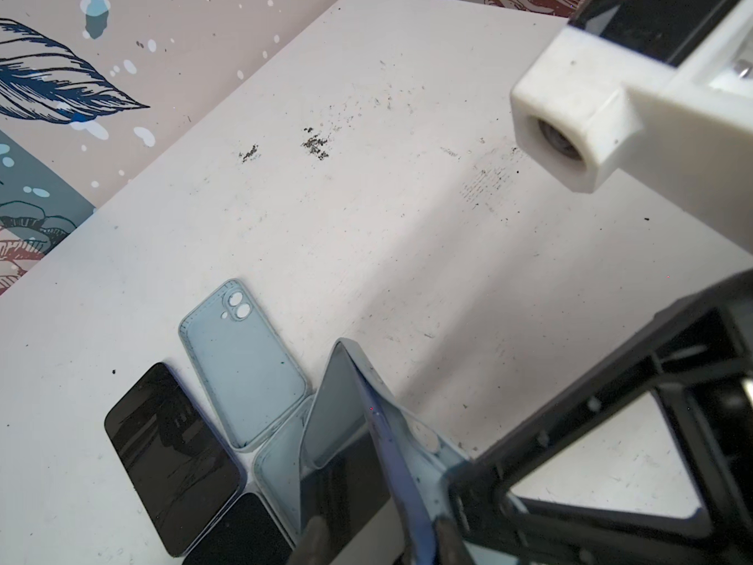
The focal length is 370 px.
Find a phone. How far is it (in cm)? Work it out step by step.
Position in the image: (187, 477)
Opposite edges: (133, 484), (212, 427)
Size in the image = √((212 - 133)² + (484 - 427)²) = 97 px
Physical size ≈ 7.4 cm
Distance from the camera = focal length × physical size / size in the image = 370 × 7.4 / 97 = 28.2 cm
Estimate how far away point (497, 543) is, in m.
0.098
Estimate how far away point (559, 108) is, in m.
0.095
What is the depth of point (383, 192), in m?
0.378
